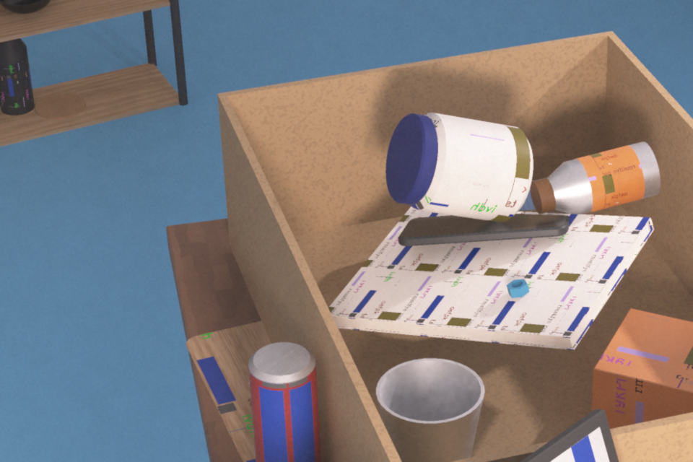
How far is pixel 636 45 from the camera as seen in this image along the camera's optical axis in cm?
364.5

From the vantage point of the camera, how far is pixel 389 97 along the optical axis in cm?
184.3

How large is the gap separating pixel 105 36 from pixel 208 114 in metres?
0.408

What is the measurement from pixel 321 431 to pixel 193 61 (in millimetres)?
2167

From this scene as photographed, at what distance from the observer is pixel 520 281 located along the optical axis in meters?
1.604

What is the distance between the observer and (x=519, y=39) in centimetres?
368.8

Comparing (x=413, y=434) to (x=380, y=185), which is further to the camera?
(x=380, y=185)

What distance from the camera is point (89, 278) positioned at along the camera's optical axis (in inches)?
118.95

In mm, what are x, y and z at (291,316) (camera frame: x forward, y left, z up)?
(1612, 47, -73)

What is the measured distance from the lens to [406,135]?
1.650 meters

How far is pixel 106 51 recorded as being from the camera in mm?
3709

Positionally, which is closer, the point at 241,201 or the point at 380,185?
the point at 241,201

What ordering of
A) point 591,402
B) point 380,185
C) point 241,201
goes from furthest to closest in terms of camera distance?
point 380,185 > point 241,201 > point 591,402

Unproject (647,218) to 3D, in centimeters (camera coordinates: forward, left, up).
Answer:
(164.0, -26.0, 1.1)

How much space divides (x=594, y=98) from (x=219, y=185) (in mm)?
1427

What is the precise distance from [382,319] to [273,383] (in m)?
0.190

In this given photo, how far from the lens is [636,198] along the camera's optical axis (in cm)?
168.4
